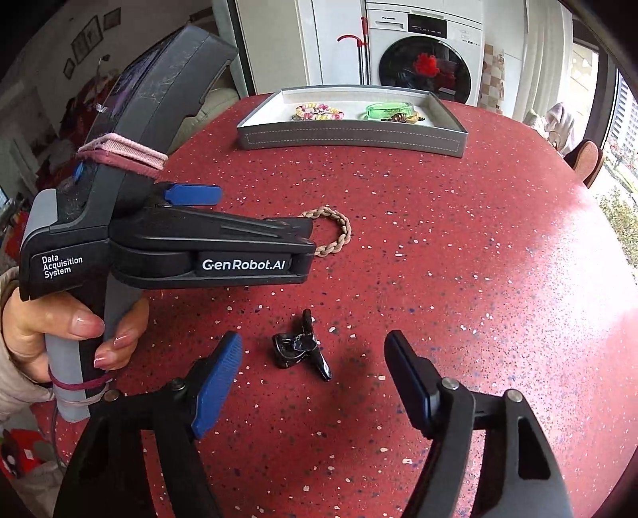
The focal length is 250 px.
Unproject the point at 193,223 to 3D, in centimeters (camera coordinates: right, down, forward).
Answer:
(-4.6, -1.9, 8.7)

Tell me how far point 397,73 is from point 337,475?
1439mm

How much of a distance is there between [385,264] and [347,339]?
0.201 feet

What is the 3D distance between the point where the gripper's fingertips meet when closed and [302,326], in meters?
0.02

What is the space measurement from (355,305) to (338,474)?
104 mm

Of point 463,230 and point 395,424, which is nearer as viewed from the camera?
point 395,424

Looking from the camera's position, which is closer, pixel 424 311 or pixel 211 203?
pixel 424 311

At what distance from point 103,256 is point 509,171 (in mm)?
395

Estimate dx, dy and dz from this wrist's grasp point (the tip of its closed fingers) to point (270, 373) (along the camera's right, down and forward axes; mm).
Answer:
(-26, 23, 5)

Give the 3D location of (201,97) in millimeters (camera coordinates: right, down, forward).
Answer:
(-42, -66, 68)

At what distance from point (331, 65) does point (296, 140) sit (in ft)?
3.88

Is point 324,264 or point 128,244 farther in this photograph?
point 324,264

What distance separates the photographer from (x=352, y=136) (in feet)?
0.85

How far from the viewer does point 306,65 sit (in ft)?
2.54

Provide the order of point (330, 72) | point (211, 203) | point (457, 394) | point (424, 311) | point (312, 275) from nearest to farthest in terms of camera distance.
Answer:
point (457, 394) < point (424, 311) < point (312, 275) < point (211, 203) < point (330, 72)

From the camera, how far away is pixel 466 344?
127 millimetres

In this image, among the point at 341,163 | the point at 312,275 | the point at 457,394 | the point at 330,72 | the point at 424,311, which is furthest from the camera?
the point at 330,72

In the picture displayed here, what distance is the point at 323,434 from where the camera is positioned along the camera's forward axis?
0.11m

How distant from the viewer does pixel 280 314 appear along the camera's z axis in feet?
0.51

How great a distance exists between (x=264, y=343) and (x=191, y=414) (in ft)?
0.28

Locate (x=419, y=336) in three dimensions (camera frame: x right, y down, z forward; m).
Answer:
(0.065, 0.039, 0.136)

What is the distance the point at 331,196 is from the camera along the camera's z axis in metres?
0.22

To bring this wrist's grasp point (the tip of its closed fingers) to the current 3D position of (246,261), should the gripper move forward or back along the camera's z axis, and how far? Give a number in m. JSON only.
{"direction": "back", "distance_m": 0.031}

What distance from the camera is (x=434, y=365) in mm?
124

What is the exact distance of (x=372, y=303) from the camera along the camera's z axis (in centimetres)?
15.3

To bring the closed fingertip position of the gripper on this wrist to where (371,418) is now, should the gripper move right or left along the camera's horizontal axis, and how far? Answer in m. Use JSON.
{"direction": "right", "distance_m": 0.031}

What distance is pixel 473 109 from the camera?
0.37 metres
